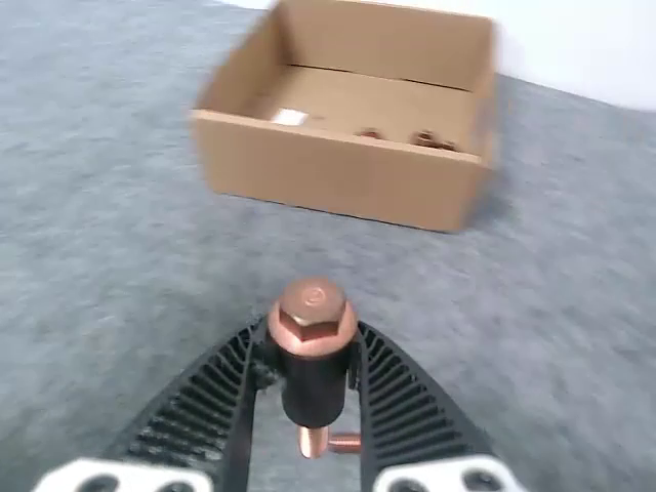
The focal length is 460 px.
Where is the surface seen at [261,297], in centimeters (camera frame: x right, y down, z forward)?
(-3.8, 3.6, 28.5)

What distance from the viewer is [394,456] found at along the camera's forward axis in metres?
0.082

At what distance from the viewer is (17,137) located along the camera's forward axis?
1.205 feet

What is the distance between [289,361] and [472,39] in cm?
37.5

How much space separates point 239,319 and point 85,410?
90 millimetres

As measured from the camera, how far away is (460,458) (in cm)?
7.7

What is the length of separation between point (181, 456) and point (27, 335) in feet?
0.772

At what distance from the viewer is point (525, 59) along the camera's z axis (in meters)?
0.440

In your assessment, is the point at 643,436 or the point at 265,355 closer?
the point at 265,355

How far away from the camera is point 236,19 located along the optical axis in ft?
1.611

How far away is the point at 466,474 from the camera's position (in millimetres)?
74

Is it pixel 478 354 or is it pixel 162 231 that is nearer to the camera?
pixel 478 354

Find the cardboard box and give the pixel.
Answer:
[338, 178]

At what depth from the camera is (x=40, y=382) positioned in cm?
24.9

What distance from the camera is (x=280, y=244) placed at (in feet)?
1.018

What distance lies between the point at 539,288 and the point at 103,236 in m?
0.285

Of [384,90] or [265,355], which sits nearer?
[265,355]

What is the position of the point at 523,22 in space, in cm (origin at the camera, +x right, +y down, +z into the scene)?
(18.0, -19.5, 42.0)

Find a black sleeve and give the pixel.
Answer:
(313, 394)
